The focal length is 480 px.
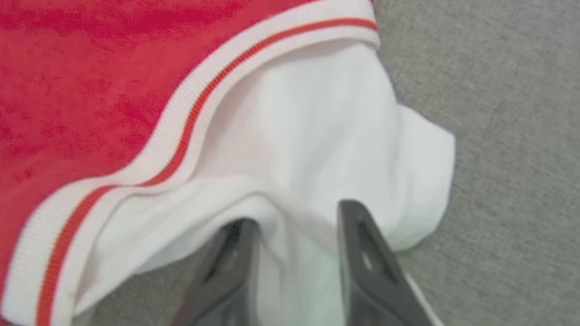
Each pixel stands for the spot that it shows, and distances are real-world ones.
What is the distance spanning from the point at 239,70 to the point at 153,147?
3.3cm

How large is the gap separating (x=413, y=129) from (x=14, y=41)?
13.1 centimetres

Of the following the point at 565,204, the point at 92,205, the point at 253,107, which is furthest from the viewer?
the point at 565,204

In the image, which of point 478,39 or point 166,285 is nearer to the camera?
point 166,285

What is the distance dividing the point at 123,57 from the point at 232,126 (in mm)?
47

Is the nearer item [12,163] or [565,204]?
[12,163]

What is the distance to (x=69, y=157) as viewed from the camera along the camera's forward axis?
0.137m

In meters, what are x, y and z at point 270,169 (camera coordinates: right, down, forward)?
(-0.005, 0.002, 0.125)

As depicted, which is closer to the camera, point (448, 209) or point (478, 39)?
point (448, 209)

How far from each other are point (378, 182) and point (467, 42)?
82 millimetres

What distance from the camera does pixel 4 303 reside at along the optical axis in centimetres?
11.0

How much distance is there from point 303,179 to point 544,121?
0.332 feet

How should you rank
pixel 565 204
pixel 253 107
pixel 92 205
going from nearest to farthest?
pixel 92 205
pixel 253 107
pixel 565 204

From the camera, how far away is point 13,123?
0.463ft

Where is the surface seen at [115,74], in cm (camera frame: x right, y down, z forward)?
(-5.5, -2.8, 15.0)

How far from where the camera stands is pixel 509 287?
0.485 feet

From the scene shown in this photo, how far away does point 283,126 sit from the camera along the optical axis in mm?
130

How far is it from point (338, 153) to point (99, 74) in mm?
80

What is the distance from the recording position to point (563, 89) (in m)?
0.176

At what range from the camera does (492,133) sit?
0.542 ft

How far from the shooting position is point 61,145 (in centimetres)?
13.9

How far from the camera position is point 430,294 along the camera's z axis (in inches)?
5.69

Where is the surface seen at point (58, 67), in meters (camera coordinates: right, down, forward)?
(-0.074, -0.030, 0.150)
